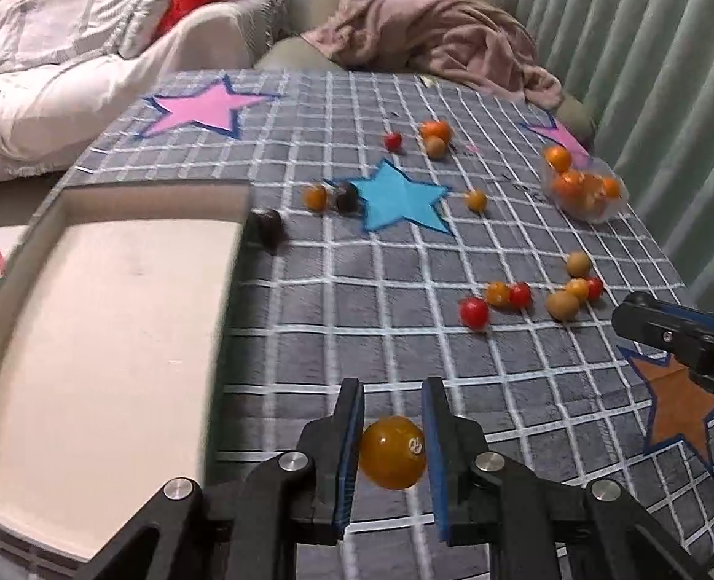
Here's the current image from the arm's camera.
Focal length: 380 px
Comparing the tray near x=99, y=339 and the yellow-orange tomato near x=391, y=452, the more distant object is the tray.
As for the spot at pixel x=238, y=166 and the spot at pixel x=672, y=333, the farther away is the spot at pixel x=238, y=166.
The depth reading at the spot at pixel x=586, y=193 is 368 mm.
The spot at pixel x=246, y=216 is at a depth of 271 mm.
